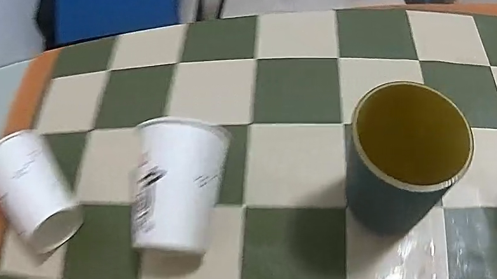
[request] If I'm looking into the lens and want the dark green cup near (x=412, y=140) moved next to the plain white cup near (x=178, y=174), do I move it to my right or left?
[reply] right
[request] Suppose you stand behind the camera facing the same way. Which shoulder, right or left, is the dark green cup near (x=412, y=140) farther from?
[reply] left
